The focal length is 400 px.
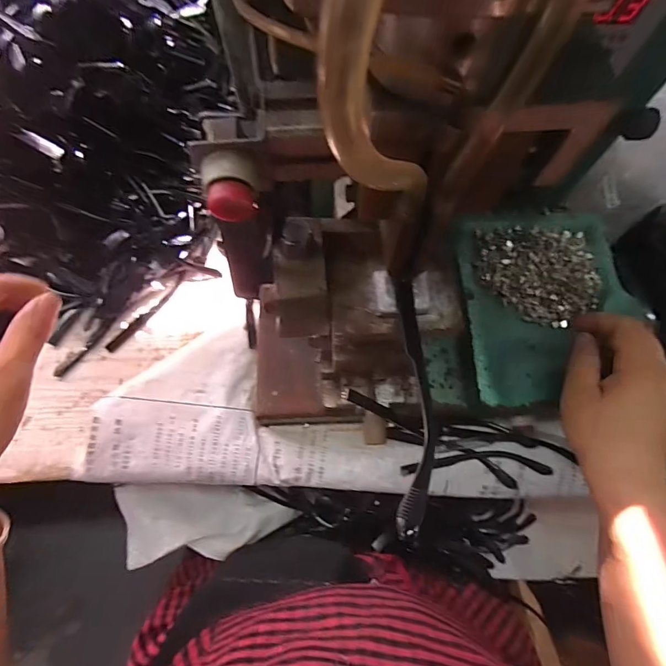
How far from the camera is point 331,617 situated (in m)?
0.286

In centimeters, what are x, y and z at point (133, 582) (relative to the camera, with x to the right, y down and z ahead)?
(-57.5, 71.7, 115.5)

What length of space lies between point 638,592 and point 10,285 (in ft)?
1.586

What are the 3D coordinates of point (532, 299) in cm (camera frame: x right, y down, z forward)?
(20.0, -3.4, 40.4)

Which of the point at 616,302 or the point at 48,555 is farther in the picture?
the point at 48,555

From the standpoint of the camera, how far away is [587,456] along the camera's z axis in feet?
0.962

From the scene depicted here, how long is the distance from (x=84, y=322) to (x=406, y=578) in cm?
43.7

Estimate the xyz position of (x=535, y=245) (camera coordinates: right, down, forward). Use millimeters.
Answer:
(207, -90, 410)

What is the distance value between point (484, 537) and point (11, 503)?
3.840ft

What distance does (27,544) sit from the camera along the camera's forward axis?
3.581 ft

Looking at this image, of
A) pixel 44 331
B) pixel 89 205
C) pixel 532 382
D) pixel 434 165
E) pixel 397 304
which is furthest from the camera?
pixel 89 205

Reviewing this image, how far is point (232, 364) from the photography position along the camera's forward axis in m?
0.422

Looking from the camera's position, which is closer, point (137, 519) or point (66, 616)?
point (137, 519)

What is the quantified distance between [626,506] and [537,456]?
126mm

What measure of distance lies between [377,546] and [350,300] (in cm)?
31.8

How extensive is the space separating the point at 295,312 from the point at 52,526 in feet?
4.207

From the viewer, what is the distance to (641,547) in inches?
10.75

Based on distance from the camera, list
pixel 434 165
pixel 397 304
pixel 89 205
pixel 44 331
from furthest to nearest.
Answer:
pixel 89 205 > pixel 44 331 > pixel 397 304 > pixel 434 165

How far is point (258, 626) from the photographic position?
0.283 m

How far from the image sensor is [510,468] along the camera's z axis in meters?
0.402

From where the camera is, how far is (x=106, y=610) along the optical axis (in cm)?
112.1

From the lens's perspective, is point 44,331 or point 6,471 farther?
point 6,471

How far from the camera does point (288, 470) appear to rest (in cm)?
40.0
